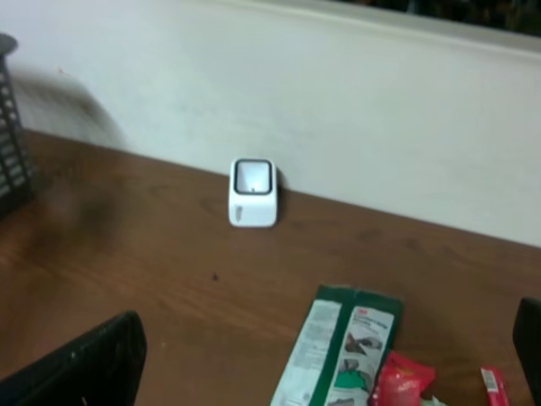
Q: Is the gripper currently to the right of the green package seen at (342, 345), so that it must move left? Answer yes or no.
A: No
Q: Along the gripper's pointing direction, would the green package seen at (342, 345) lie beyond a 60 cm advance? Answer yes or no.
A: No
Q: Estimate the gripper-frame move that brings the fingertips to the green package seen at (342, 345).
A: Right: 2.6 cm, down: 31.6 cm, forward: 30.2 cm
